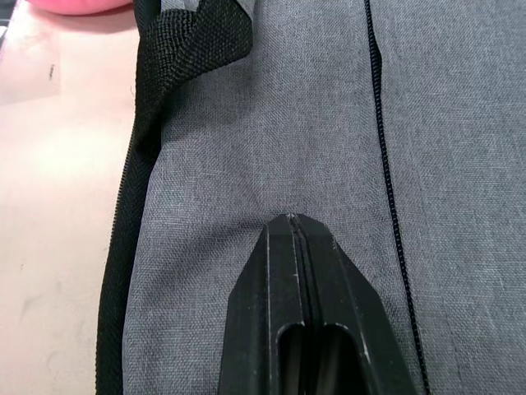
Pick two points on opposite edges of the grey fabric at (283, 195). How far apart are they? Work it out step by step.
Real size ≈ 7.3 cm
Opposite edges: (147, 200), (385, 193)
Size in the image = √((385 − 147)² + (200 − 193)²) = 238 px
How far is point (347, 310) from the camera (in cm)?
6.0
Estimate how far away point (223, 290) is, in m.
0.090
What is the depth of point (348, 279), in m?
0.067
